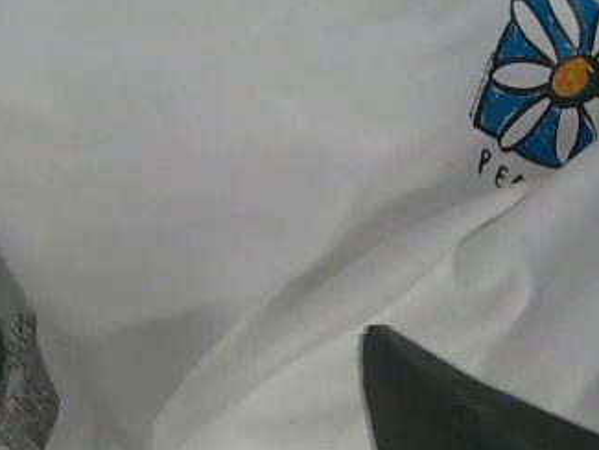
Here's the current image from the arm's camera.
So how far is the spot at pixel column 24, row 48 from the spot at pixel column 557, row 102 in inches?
8.3

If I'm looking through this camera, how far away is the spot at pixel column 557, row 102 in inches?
12.0

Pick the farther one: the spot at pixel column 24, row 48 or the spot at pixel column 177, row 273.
spot at pixel column 177, row 273

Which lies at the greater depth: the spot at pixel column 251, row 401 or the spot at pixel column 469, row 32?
spot at pixel column 469, row 32

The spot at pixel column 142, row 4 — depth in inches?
8.1

